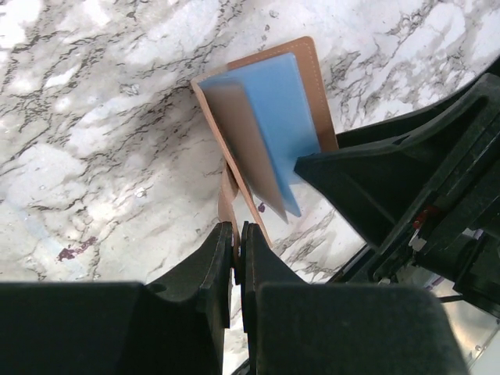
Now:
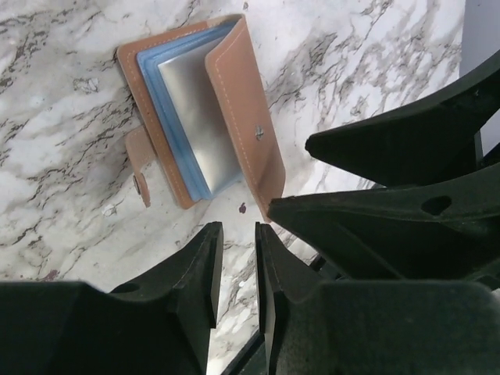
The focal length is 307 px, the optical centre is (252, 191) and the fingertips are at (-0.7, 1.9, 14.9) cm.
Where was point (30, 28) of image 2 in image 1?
[93, 46]
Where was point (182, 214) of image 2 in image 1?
[203, 205]
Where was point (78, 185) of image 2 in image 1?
[117, 168]
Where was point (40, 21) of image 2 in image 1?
[100, 41]
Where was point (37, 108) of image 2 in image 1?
[91, 105]
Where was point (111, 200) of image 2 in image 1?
[142, 184]
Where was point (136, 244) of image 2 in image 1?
[161, 225]
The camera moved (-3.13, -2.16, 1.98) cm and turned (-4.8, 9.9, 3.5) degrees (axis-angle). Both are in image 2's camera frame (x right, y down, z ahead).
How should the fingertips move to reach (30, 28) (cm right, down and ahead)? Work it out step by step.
Match in image 1: (93, 46)
Lens distortion: small
With the camera's turn undone = (93, 46) rotated by (4.8, -9.9, -3.5) degrees = (-3, 6)
Shift in x = -3 - 30 = -33 px
Pixels from centre = -3 - 252 = -255 px
Depth = (focal length · move right - pixels from centre · move ahead) / shift = (307 · (-3.13) - (-255) · 1.98) / (-33) = (-960.91 - (-504.9)) / (-33) = -456.01 / (-33) = 13.8 cm
Right of the camera = (x - centre x) · depth / focal length = (30 - 252) · 13.8 / 307 = -10.0 cm
Down from the camera = (y - centre y) · depth / focal length = (28 - 191) · 13.8 / 307 = -7.3 cm
From the fingertips = (right, down, depth) - fingertips = (-10.0, -7.3, 13.8) - (-0.7, 1.9, 14.9) = (-9.3, -9.2, -1.1) cm
Between the fingers? no
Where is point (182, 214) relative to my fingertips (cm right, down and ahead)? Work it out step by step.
Match in image 1: (203, 205)
Lens distortion: small
With the camera's turn undone = (203, 205) rotated by (4.8, -9.9, -3.5) degrees = (147, 184)
Shift in x = 147 - 182 = -35 px
Pixels from centre = 147 - 252 = -105 px
Depth = (focal length · move right - pixels from centre · move ahead) / shift = (307 · (-3.13) - (-105) · 1.98) / (-35) = (-960.91 - (-207.9)) / (-35) = -753.01 / (-35) = 21.5 cm
Right of the camera = (x - centre x) · depth / focal length = (182 - 252) · 21.5 / 307 = -4.9 cm
Down from the camera = (y - centre y) · depth / focal length = (214 - 191) · 21.5 / 307 = 1.6 cm
From the fingertips = (right, down, depth) - fingertips = (-4.9, 1.6, 21.5) - (-0.7, 1.9, 14.9) = (-4.2, -0.3, 6.6) cm
Between the fingers? no
